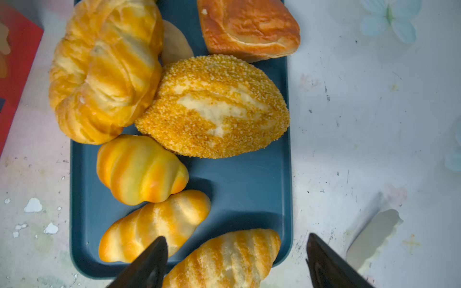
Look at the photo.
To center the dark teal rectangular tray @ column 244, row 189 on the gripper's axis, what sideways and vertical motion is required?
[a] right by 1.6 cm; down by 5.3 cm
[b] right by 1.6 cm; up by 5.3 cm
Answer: a
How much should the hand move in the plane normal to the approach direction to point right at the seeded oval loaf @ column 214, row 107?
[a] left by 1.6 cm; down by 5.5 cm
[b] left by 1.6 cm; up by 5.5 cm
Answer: b
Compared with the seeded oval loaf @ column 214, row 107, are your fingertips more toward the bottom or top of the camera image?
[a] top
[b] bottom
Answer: b
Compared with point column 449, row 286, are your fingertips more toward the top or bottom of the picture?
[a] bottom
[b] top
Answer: b
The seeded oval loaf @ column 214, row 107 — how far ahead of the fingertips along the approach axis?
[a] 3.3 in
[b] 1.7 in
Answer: a
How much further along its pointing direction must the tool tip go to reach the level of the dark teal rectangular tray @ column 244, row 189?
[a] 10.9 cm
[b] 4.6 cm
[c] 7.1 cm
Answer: a
